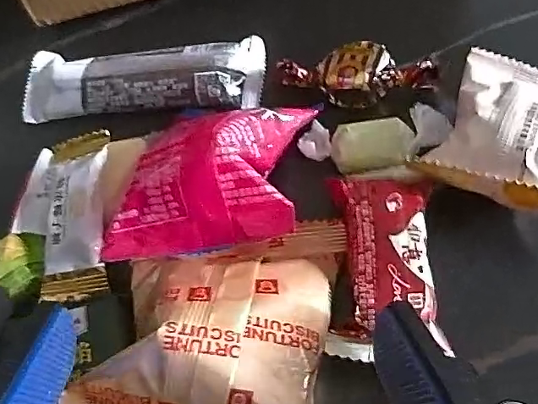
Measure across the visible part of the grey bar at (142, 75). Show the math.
Physical span: about 2.4 cm
Opposite edges: (141, 52), (145, 112)
Span in the image = sqrt((145 - 141)^2 + (112 - 52)^2) = 60 px
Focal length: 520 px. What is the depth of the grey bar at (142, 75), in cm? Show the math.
Depth = focal length * physical span / span in the image = 520 * 2.4 / 60 = 20.8 cm
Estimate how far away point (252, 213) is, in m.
0.14
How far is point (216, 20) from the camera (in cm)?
23.2
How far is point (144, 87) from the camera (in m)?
0.20
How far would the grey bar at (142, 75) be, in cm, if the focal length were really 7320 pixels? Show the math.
Depth = focal length * physical span / span in the image = 7320 * 2.4 / 60 = 292.8 cm
